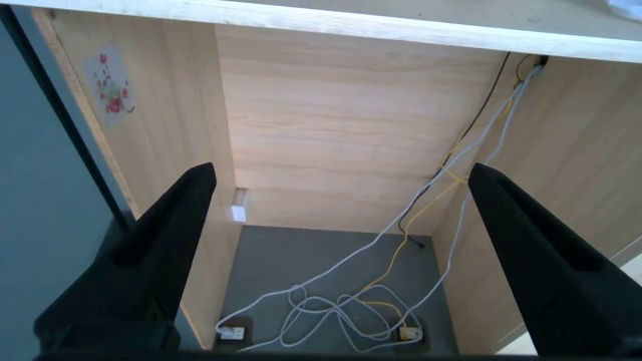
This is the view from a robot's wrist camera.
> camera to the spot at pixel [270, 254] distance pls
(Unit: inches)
approx. 47.0 inches
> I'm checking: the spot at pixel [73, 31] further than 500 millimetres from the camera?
no
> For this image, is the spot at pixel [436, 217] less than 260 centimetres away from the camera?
yes
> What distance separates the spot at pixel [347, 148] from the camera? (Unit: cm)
approx. 100.4 centimetres
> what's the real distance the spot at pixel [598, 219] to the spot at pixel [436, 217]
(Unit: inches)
approx. 23.8 inches
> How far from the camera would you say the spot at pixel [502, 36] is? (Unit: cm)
approx. 25.6 centimetres
